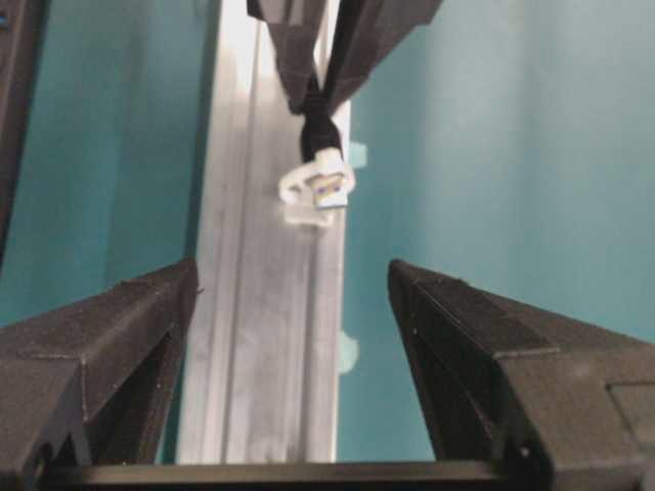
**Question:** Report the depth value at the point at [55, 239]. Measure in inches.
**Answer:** 11.2

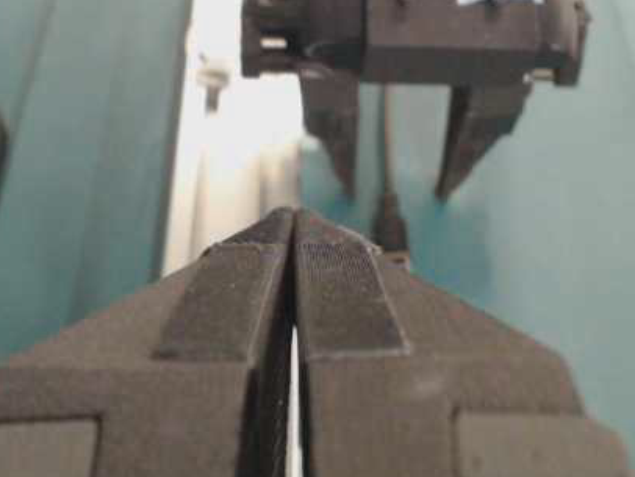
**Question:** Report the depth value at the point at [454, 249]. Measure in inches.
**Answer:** 18.8

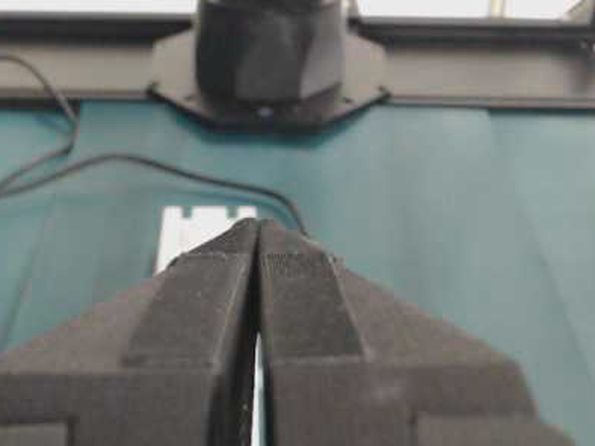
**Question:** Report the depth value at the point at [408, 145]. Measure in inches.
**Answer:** 29.7

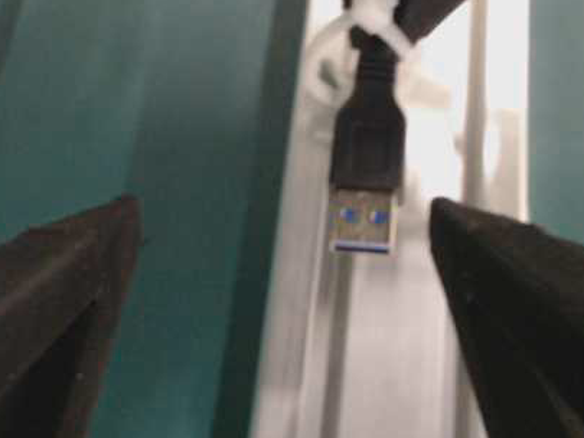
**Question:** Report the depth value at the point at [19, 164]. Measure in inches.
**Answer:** 9.8

